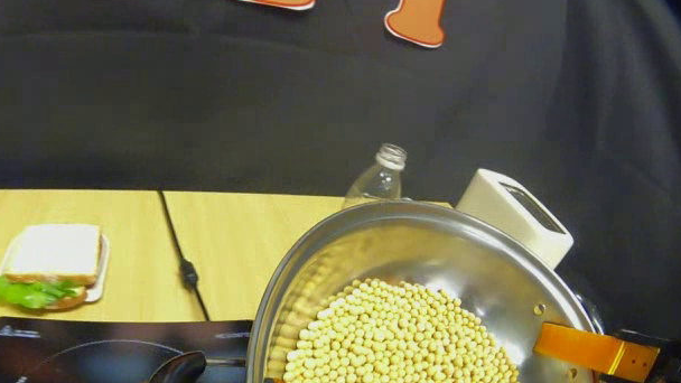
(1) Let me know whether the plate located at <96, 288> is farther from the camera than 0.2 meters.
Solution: Yep.
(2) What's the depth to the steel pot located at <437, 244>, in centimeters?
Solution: It's roughly 25.9 centimeters from the lens.
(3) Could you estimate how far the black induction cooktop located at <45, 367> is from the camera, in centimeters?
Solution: About 17.1 centimeters.
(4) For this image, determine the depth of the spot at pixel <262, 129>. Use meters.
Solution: Close to 0.649 meters.
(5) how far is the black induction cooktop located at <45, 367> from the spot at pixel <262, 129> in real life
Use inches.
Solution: Somewhere around 22.2 inches.
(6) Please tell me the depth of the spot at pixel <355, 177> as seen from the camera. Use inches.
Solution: Looks like 32.5 inches.
